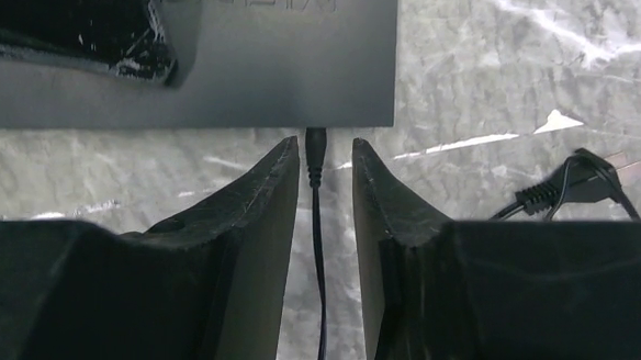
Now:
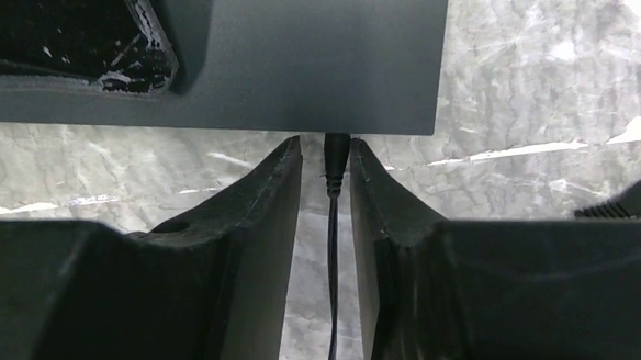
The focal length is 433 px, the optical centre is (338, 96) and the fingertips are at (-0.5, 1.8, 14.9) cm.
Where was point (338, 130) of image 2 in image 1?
[316, 125]
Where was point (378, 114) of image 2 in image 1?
[348, 111]
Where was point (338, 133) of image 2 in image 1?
[317, 127]
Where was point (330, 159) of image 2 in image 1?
[311, 153]
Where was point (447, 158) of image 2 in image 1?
[407, 152]
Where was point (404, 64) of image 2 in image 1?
[367, 68]
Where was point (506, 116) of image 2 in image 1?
[452, 114]
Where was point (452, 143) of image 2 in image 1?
[410, 138]
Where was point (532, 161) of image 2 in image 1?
[477, 151]
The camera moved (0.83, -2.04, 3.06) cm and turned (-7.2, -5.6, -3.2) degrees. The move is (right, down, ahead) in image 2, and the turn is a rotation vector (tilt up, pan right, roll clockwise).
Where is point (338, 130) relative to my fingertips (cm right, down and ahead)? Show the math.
Same point in image 1: (316, 125)
Lens distortion: small
With the camera's turn undone = (316, 125) rotated by (7.2, 5.6, 3.2) degrees = (358, 70)
Disparity in y = 70 − 130 = -60 px
Pixels from centre = 70 − 96 = -26 px
Depth = (focal length × move down − pixels from centre × move ahead) / disparity = (433 × (-2.04) − (-26) × 3.06) / (-60) = (-883.32 − (-79.56)) / (-60) = -803.76 / (-60) = 13.4 cm
Right of the camera = (x − centre x) × depth / focal length = (338 − 338) × 13.4 / 433 = 0.0 cm
Down from the camera = (y − centre y) × depth / focal length = (130 − 96) × 13.4 / 433 = 1.1 cm
From the fingertips = (right, down, depth) − fingertips = (0.0, 1.1, 13.4) − (-0.5, 1.8, 14.9) = (0.5, -0.7, -1.5) cm
Between the fingers? maybe
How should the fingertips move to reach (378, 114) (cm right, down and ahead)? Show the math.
Same point in image 1: (348, 111)
Lens distortion: small
With the camera's turn undone = (348, 111) rotated by (7.2, 5.6, 3.2) degrees = (391, 58)
Disparity in y = 58 − 114 = -56 px
Pixels from centre = 58 − 96 = -38 px
Depth = (focal length × move down − pixels from centre × move ahead) / disparity = (433 × (-2.04) − (-38) × 3.06) / (-56) = (-883.32 − (-116.28)) / (-56) = -767.04 / (-56) = 13.7 cm
Right of the camera = (x − centre x) × depth / focal length = (378 − 338) × 13.7 / 433 = 1.3 cm
Down from the camera = (y − centre y) × depth / focal length = (114 − 96) × 13.7 / 433 = 0.6 cm
From the fingertips = (right, down, depth) − fingertips = (1.3, 0.6, 13.7) − (-0.5, 1.8, 14.9) = (1.8, -1.2, -1.2) cm
Between the fingers? maybe
